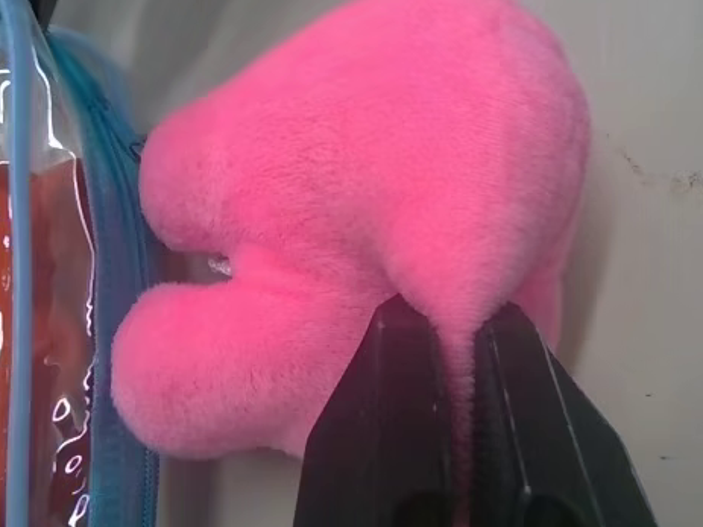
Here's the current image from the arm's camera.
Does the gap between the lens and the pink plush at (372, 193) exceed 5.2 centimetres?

yep

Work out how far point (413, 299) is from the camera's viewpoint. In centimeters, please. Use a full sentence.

Point (413, 299) has a depth from the camera of 8.2 centimetres.

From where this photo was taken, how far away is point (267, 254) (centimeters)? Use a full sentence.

The z-distance from the camera to point (267, 254) is 10.4 centimetres.

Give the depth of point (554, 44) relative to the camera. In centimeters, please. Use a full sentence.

Point (554, 44) has a depth from the camera of 9.5 centimetres.

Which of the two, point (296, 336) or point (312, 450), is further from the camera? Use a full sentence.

As for point (296, 336) and point (312, 450), the farther away is point (296, 336).

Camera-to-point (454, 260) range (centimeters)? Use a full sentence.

Looking through the camera, point (454, 260) is about 7.8 centimetres away.

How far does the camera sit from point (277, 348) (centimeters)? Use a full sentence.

The image puts point (277, 348) at a depth of 10.0 centimetres.

